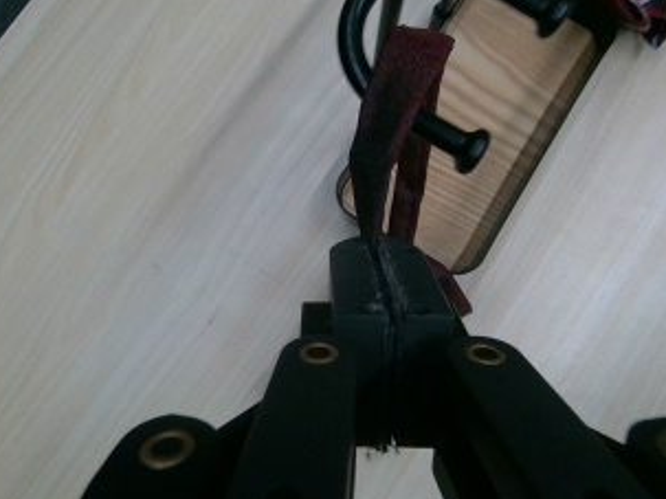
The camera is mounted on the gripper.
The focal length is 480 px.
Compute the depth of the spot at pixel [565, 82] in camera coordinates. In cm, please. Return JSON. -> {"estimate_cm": 31.5}
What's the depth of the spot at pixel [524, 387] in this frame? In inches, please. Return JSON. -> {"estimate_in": 2.6}
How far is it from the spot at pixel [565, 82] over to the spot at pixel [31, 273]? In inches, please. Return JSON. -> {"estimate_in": 15.0}
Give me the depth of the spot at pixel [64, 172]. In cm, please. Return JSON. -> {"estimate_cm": 32.9}
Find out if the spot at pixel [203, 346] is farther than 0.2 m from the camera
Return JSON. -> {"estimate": true}
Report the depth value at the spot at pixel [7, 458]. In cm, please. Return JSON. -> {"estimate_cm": 30.8}
